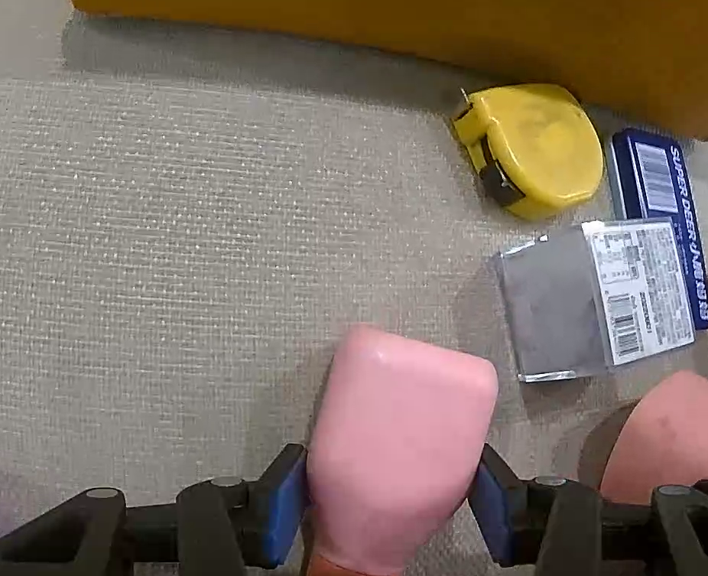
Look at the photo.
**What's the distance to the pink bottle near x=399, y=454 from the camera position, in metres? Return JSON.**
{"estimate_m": 0.120}

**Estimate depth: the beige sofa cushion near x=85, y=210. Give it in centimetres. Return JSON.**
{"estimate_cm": 15.0}

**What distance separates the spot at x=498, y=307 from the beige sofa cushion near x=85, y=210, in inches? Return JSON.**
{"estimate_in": 5.2}

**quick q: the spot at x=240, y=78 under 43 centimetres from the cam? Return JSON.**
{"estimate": true}

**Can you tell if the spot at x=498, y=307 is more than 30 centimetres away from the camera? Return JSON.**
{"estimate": false}

